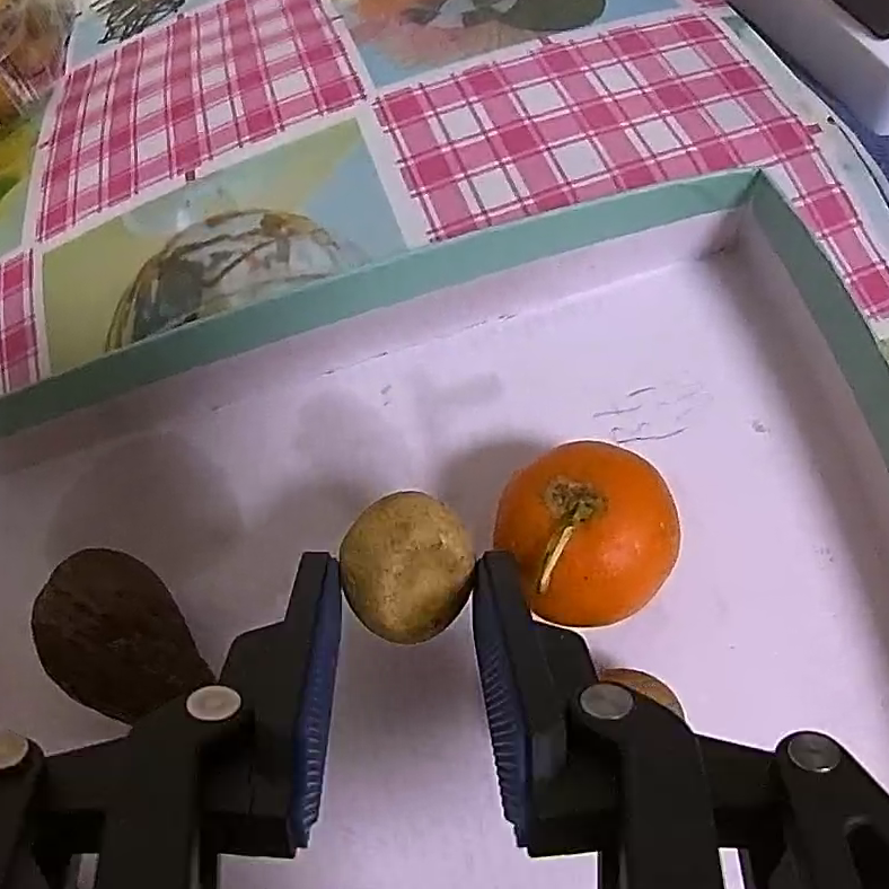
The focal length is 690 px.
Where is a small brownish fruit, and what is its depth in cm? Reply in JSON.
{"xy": [404, 554], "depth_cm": 11.3}
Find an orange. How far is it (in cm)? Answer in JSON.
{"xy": [586, 518], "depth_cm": 11.8}
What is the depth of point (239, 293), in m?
0.19
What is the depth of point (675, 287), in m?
0.17
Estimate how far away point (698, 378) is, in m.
0.16
